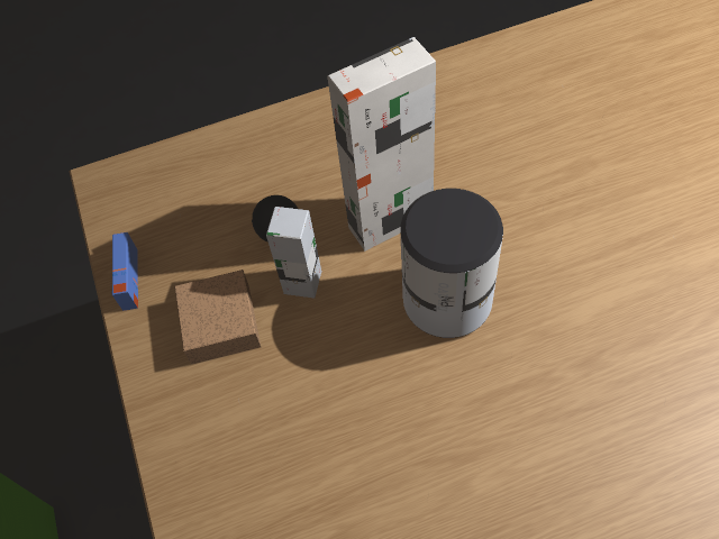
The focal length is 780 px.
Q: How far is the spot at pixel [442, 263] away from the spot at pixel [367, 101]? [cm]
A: 12.3 cm
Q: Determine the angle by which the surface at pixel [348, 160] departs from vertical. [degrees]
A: 0 degrees
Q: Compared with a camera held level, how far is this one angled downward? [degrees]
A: 58 degrees
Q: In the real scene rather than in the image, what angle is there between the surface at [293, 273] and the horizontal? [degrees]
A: 90 degrees
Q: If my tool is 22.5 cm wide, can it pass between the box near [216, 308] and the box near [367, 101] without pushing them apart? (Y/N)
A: N
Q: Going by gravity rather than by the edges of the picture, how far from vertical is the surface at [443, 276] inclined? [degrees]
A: 1 degree
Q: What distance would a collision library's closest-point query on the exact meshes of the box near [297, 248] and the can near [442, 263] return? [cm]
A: 7.4 cm
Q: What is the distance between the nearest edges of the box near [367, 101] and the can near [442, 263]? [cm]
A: 4.2 cm
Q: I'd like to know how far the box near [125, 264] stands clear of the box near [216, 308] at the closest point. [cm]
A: 3.8 cm
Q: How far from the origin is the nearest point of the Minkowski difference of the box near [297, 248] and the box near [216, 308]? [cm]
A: 2.8 cm
